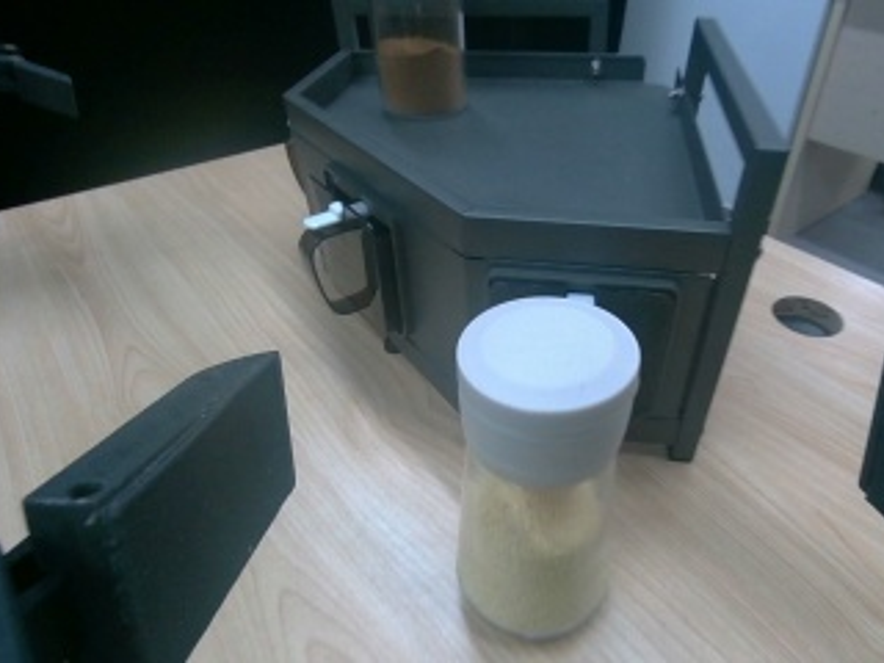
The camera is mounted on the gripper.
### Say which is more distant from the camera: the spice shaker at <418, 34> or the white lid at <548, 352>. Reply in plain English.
The spice shaker is more distant.

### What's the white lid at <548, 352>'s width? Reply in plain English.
About 6 centimetres, judging by the image.

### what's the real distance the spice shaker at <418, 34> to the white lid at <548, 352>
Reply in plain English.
I'd say 28 centimetres.

